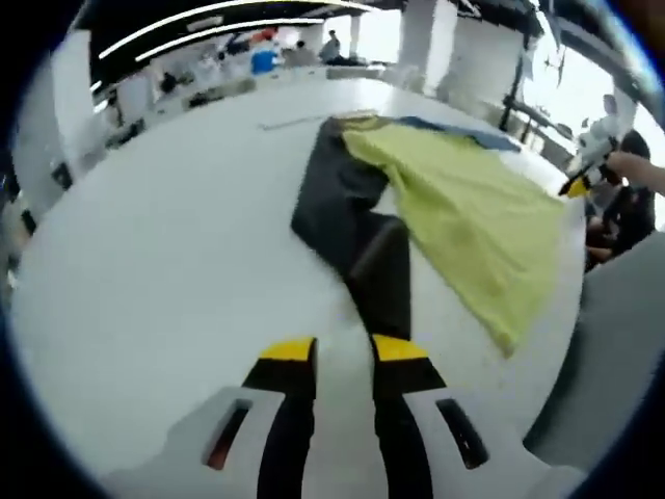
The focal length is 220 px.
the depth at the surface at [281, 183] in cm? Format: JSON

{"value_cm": 24.6}

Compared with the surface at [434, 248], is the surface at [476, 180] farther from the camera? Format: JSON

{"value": true}

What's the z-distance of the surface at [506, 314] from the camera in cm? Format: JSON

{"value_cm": 14.0}

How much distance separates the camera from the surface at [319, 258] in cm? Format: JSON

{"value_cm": 17.7}

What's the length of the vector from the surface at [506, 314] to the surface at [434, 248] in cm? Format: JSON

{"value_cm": 8.9}

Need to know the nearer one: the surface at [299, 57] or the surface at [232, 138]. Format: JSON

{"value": "surface at [232, 138]"}

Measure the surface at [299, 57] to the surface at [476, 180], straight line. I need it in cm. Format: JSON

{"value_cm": 416.2}

